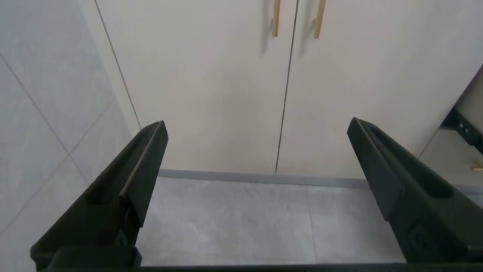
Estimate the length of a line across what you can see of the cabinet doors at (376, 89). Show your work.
Physical span: about 42.1 cm
Endpoints: (288, 89), (464, 89)
Apparent span = 464 - 288 = 176 px
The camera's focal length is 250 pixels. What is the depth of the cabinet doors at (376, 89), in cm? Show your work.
Depth = focal length * physical span / apparent span = 250 * 42.1 / 176 = 59.8 cm
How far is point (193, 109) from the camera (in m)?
0.669
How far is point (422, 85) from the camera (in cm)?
58.0
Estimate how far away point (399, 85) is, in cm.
58.3
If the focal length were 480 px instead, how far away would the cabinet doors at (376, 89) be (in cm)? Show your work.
Depth = focal length * physical span / apparent span = 480 * 42.1 / 176 = 114.8 cm
